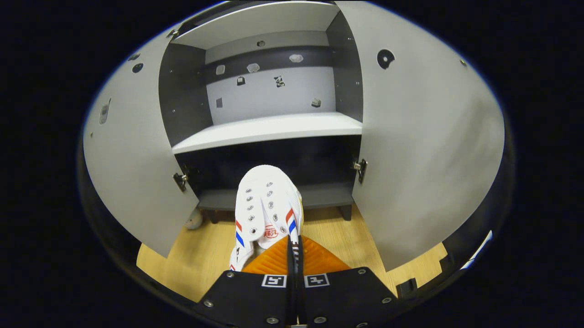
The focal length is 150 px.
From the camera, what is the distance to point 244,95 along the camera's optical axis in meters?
0.507

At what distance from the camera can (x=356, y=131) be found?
295 millimetres

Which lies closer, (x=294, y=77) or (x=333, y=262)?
(x=333, y=262)

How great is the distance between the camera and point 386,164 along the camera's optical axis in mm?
220

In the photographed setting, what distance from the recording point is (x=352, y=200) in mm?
360

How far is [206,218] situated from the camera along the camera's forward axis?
46.3 centimetres

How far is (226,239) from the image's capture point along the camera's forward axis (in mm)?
384

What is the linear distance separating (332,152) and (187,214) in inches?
22.92

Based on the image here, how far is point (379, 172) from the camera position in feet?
0.806

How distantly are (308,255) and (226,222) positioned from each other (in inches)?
18.07

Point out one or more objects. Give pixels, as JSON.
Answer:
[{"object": "white shoe", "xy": [266, 205]}]

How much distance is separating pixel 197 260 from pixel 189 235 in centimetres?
12.9

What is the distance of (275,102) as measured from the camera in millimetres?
538

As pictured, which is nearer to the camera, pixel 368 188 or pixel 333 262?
pixel 333 262

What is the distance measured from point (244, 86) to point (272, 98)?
0.443ft

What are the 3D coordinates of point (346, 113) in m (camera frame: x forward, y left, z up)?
(0.442, -0.180, 0.210)

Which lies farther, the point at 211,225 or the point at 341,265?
the point at 211,225

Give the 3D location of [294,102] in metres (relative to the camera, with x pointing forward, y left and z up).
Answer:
(0.541, -0.008, 0.302)
